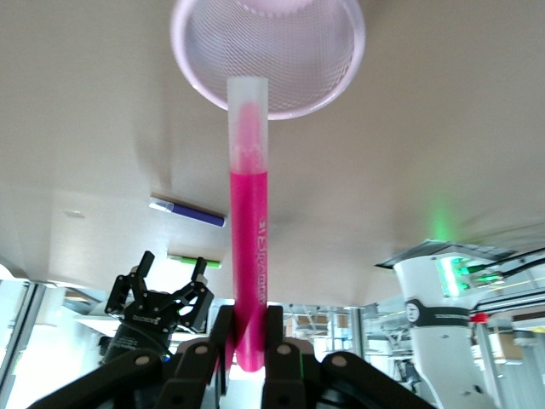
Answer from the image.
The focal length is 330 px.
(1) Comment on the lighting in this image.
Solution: The pale surface is fairly evenly lit, while parts of the background are very bright and washed out.
(2) how far apart the magenta-pink pen at (249, 247) and the surface at (264, 302)
In m, please.
Solution: Estimated: 0.028 m.
(3) Find the distance between the surface at (47, 31) and the camera. In m, please.
Solution: The surface at (47, 31) sits about 0.252 m away.
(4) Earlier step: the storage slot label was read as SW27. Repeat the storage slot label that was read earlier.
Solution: SW27
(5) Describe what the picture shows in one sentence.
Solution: A black gripper holds a bright pink marker near a round mesh cup, with other markers on a pale surface and robot arms in the background.
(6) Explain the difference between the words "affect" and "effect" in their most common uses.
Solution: "Affect" is usually a verb meaning to influence, while "effect" is usually a noun meaning a result.
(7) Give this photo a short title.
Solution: Gripper holding a pink marker
